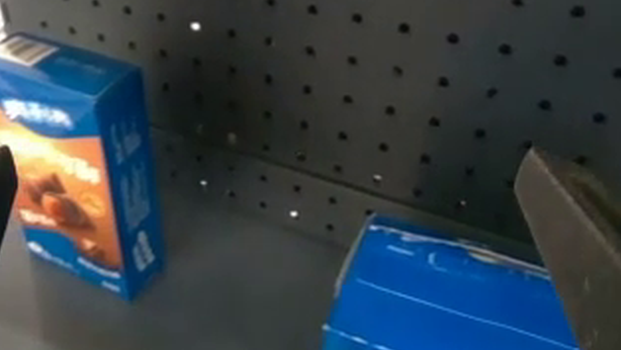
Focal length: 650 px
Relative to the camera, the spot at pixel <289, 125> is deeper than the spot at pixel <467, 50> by 71 mm.
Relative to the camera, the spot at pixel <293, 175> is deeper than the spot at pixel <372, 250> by 112 mm.
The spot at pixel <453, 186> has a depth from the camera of 393 mm.
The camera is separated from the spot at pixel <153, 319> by 386 mm.
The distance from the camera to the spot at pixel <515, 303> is 300 mm.
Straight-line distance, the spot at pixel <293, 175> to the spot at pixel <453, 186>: 102 mm.
